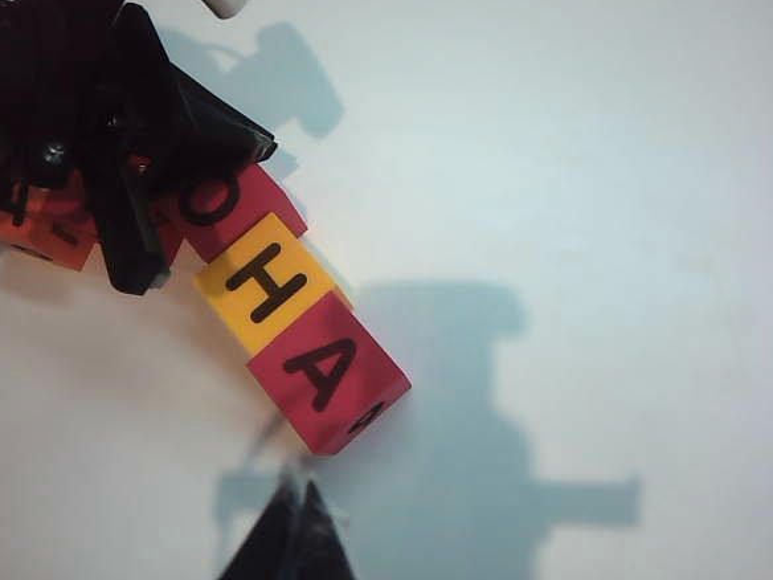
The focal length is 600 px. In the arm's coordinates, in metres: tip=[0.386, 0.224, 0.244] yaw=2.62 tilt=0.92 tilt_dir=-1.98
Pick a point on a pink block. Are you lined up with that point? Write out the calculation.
Pink block: at (324, 371)
Where the gripper would land, going straight down: (404, 491)
Offset right in the picture ≈ -0.030 m
Offset up in the picture ≈ 0.048 m
Picture right, in the arm's axes = (cos(yaw), sin(yaw)) = (cos(2.62), sin(2.62)) = (-0.867, 0.498)
Picture up, in the arm's axes = (-sin(yaw), cos(yaw)) = (-0.498, -0.867)
Move = offset right * picture right + offset up * picture up = -0.030 * (-0.867, 0.498) + 0.048 * (-0.498, -0.867) = (0.002, -0.057) m
Target = tip + move = (0.386, 0.224) + (0.002, -0.057) = (0.388, 0.167) m
Length of the move = sqrt(0.002^2 + (-0.057)^2) = 0.057 m
Lined up (within 0.02 m)? 0.057 >= 0.02, so no
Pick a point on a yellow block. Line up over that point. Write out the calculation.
Yellow block: at (265, 281)
Where the gripper would land, going straight down: (404, 491)
Offset right in the picture ≈ -0.059 m
Offset up in the picture ≈ 0.088 m
Picture right, in the arm's axes = (cos(yaw), sin(yaw)) = (cos(2.62), sin(2.62)) = (-0.867, 0.498)
Picture up, in the arm's axes = (-sin(yaw), cos(yaw)) = (-0.498, -0.867)
Move = offset right * picture right + offset up * picture up = -0.059 * (-0.867, 0.498) + 0.088 * (-0.498, -0.867) = (0.007, -0.106) m
Target = tip + move = (0.386, 0.224) + (0.007, -0.106) = (0.393, 0.118) m
Length of the move = sqrt(0.007^2 + (-0.106)^2) = 0.106 m
Already lined up (within 0.02 m)? 0.106 >= 0.02, so no
